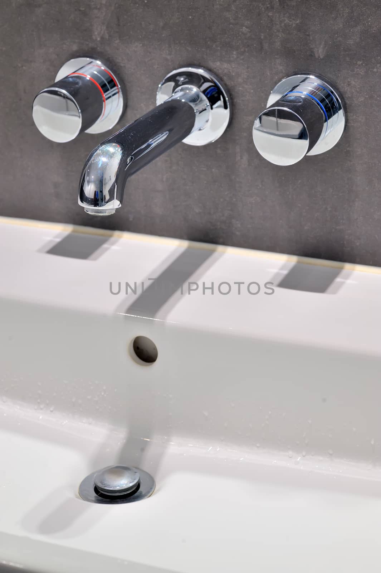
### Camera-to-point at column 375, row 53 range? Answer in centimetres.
82.5

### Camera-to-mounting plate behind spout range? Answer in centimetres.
87.6

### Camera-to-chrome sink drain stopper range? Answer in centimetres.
82.4

